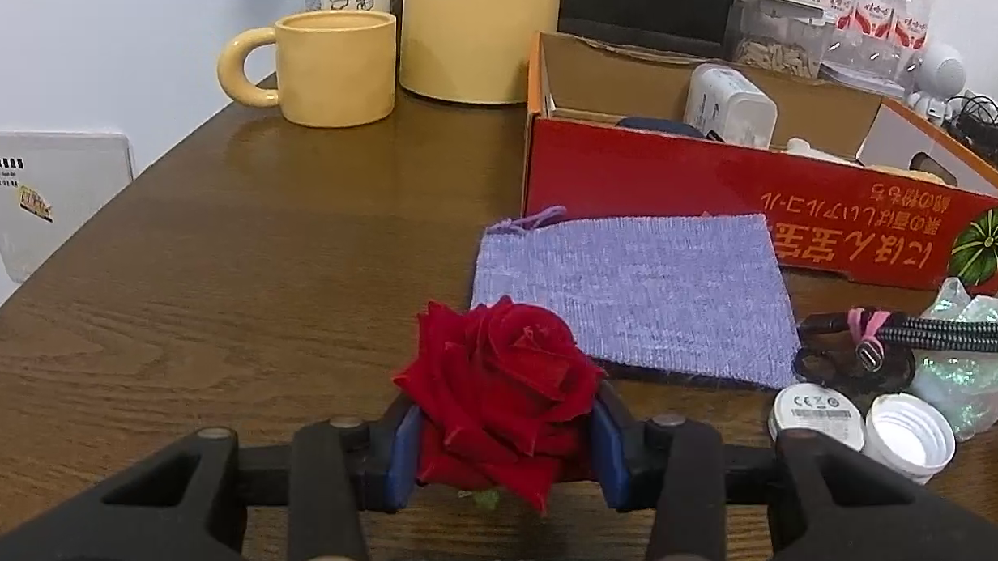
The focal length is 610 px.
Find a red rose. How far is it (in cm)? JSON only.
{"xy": [504, 378], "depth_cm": 13.1}
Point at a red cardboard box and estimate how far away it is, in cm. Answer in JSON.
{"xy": [716, 184], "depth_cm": 27.8}
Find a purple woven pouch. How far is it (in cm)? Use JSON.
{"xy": [635, 296], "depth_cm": 24.3}
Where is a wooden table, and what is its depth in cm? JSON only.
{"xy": [229, 290], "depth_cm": 25.6}
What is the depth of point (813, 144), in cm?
49.3
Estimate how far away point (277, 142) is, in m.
0.407
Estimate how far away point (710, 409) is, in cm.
21.7
